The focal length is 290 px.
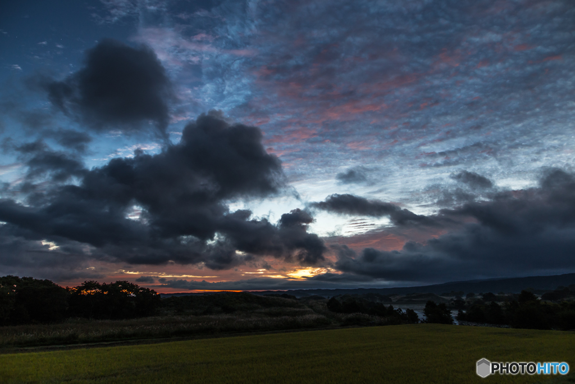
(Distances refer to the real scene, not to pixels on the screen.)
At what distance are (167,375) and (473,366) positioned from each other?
14135 mm

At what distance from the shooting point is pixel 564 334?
2252 cm

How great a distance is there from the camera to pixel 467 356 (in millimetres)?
15414

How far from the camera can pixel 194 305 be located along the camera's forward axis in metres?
76.8

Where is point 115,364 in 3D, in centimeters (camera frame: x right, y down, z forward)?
(-913, 917, 1530)

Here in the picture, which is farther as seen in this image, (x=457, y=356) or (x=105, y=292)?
(x=105, y=292)

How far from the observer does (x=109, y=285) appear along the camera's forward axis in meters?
57.9

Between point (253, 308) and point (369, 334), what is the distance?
52.0 meters

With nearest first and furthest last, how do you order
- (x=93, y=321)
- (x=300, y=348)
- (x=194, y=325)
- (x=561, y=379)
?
(x=561, y=379) → (x=300, y=348) → (x=194, y=325) → (x=93, y=321)

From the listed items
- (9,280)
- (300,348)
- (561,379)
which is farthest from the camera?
(9,280)

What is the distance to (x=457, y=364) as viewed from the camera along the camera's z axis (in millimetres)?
13938

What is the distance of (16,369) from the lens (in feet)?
46.8

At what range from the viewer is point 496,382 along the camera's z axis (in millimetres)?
11289

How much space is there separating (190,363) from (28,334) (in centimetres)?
2302

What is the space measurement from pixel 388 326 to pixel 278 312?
89.5 ft

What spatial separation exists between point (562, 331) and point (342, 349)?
21019 mm

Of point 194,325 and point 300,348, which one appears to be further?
point 194,325

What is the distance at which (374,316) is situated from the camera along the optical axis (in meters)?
51.6

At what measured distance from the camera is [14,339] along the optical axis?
25562mm

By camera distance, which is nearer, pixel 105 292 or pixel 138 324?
pixel 138 324

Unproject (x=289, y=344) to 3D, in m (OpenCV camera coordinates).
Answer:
(0.14, 11.20, 21.17)

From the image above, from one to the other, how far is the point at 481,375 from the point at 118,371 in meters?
16.5

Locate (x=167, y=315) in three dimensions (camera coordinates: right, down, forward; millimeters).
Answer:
(-24135, 24754, 57625)
